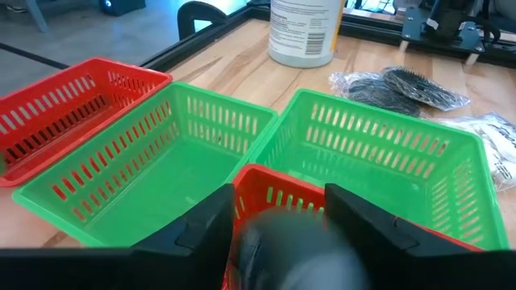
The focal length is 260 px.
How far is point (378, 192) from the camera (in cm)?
23.1
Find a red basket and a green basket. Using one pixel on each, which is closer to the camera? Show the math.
Red basket: pixel (56, 112), depth ~ 26.1 cm
Green basket: pixel (133, 178), depth ~ 22.9 cm
Compare the depths: 22.9 < 26.1
Closer: green basket
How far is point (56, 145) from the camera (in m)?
0.256
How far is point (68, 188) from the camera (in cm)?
17.9
